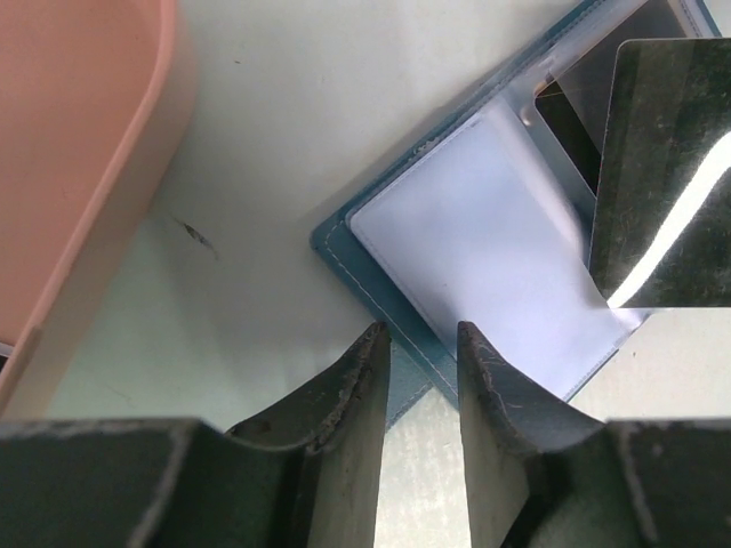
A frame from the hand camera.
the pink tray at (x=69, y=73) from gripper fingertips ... 11.3 cm.
